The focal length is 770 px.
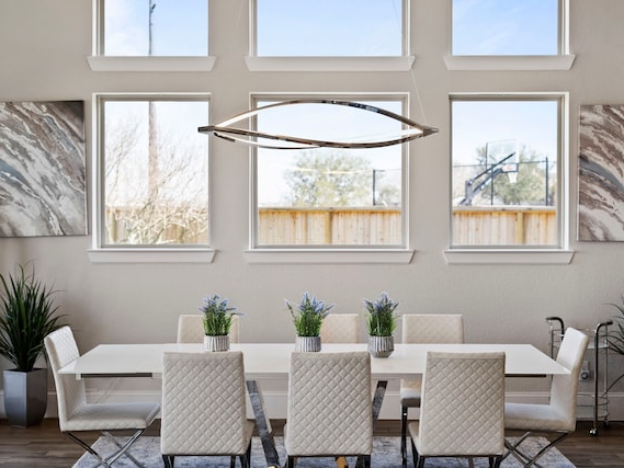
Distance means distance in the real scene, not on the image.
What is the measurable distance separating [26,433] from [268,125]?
8.75ft

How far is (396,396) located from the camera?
5.55 m

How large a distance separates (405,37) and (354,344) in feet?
7.60

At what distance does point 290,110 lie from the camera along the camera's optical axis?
5693 millimetres

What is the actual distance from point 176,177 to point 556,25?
2969mm

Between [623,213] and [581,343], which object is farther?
[623,213]

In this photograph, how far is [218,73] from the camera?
218 inches

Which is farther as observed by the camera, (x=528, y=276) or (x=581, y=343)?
(x=528, y=276)

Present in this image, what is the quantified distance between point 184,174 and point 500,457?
10.2 ft

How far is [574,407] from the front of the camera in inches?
153

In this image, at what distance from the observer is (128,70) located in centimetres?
555

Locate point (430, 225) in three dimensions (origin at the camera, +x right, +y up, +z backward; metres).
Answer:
(0.85, 0.06, -5.53)

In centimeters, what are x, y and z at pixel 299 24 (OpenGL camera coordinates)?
(-9, 152, -562)

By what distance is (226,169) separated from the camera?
555cm

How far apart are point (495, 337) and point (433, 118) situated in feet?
5.31

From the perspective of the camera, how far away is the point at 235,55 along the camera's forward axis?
5.53 meters

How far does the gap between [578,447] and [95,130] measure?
3.89 metres

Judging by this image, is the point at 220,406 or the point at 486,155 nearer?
the point at 220,406

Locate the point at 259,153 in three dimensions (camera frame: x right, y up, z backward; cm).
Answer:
(-38, 58, -566)

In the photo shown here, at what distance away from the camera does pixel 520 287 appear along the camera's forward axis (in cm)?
553

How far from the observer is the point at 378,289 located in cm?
555
